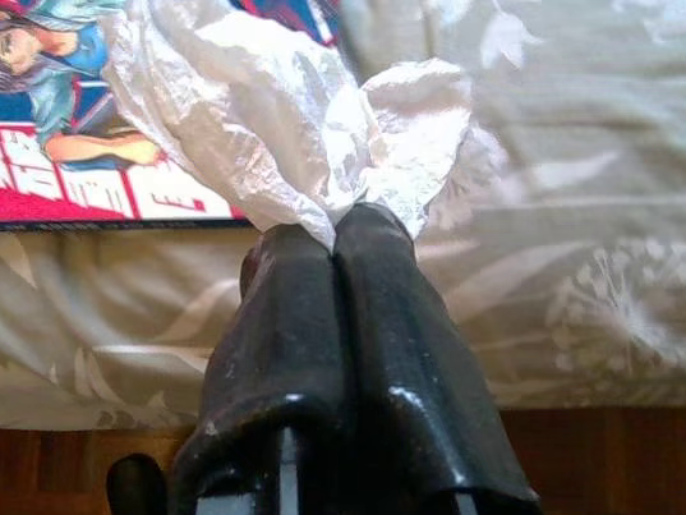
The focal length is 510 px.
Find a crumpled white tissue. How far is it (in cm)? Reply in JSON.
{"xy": [280, 115], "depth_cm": 9.0}
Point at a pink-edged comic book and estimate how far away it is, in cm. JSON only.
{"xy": [23, 165], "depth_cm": 23.4}
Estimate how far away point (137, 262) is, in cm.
24.0
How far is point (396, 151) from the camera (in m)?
0.108
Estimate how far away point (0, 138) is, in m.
0.236
